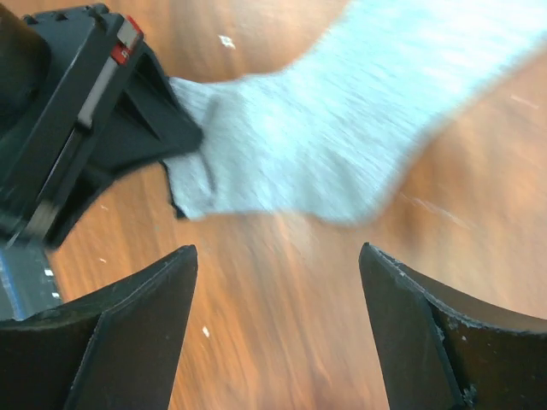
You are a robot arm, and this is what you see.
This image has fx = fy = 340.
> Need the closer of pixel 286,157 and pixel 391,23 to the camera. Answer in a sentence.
Between pixel 286,157 and pixel 391,23, the one that comes first in depth is pixel 391,23.
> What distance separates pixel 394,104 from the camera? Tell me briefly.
The picture puts pixel 394,104 at a depth of 181 mm.
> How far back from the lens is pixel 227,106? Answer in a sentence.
By my estimate, pixel 227,106 is 216 mm from the camera.
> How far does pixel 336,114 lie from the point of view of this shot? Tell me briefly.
Along the camera's viewing axis, pixel 336,114 is 193 mm out.
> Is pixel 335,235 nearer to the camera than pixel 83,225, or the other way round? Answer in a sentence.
In this photo, of pixel 83,225 and pixel 335,235, the one closer to the camera is pixel 335,235.
